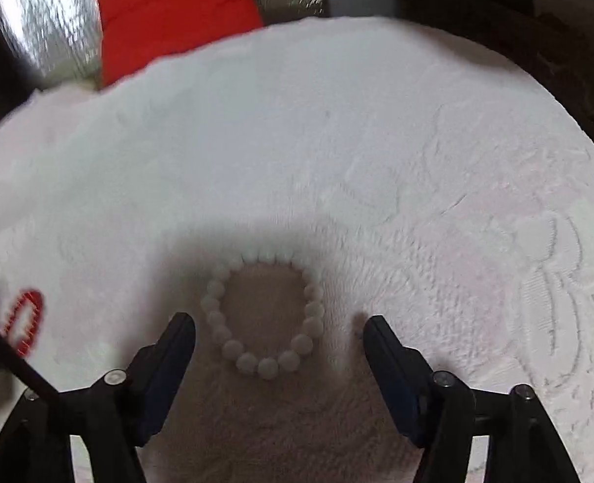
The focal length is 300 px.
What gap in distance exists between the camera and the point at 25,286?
17.7cm

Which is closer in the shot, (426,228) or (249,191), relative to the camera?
(426,228)

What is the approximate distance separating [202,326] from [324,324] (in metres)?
0.059

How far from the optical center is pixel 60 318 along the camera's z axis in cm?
15.3

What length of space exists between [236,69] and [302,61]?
84mm

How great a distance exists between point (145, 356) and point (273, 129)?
0.192 m

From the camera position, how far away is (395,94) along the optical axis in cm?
23.1

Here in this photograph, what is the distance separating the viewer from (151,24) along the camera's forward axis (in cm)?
49.9

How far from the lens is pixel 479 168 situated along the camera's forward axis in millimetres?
168

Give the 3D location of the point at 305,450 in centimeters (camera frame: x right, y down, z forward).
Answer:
(0.5, 8.4, 10.1)

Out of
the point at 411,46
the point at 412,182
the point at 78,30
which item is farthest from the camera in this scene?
the point at 78,30

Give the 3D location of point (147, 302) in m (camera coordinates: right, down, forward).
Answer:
(-0.083, 0.034, 0.152)

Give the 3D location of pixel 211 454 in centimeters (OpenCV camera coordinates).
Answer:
(-3.5, 9.2, 10.3)

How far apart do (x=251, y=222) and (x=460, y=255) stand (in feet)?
0.383

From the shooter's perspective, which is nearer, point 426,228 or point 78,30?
point 426,228

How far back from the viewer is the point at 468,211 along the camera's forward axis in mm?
152

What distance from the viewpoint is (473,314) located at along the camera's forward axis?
0.394ft

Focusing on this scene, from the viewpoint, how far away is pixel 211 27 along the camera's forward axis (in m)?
0.512

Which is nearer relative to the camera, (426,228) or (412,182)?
(426,228)

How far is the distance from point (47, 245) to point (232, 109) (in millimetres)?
210

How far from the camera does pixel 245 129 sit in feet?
0.758

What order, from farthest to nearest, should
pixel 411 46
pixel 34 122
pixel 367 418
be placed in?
pixel 34 122 → pixel 411 46 → pixel 367 418

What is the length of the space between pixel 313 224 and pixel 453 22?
0.761 m
